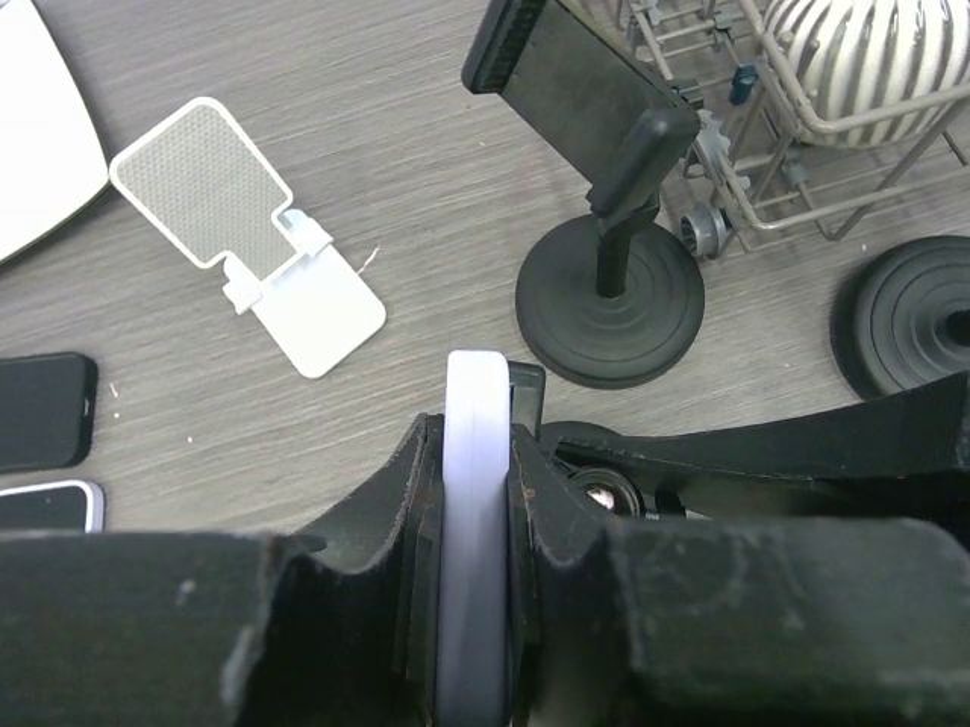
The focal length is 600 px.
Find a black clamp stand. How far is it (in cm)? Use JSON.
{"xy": [611, 287], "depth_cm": 33.0}
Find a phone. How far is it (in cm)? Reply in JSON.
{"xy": [49, 390], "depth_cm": 37.6}
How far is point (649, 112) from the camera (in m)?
0.16
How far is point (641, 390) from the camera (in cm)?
34.8
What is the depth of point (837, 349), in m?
0.34
